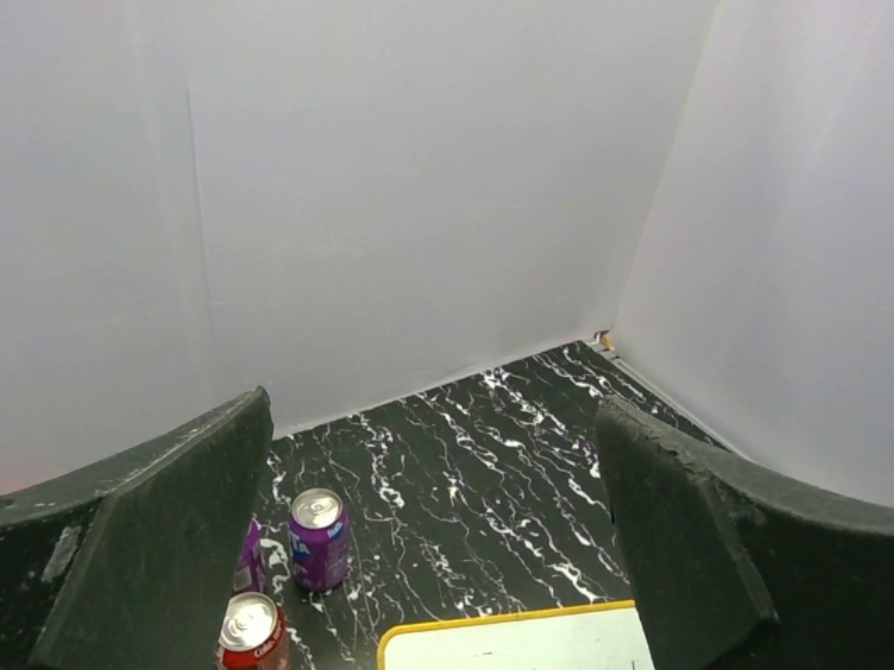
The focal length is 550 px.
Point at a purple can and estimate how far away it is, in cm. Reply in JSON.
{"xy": [317, 519], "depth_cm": 58.1}
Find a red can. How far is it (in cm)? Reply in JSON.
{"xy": [253, 642], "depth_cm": 46.8}
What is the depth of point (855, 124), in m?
0.714
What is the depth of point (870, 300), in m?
0.733
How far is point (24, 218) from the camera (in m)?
0.550
